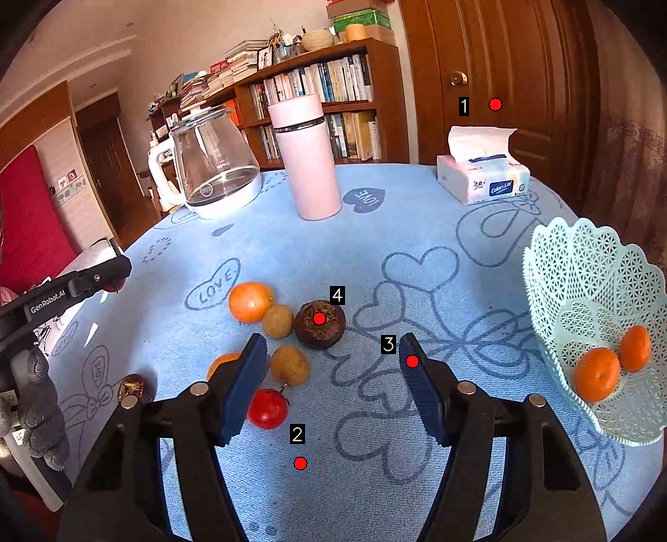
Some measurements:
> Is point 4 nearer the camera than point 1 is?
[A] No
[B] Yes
B
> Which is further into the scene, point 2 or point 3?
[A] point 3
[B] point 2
B
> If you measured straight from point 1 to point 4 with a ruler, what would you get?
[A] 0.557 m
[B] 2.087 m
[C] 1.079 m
C
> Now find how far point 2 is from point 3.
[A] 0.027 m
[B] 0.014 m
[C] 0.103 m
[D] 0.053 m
C
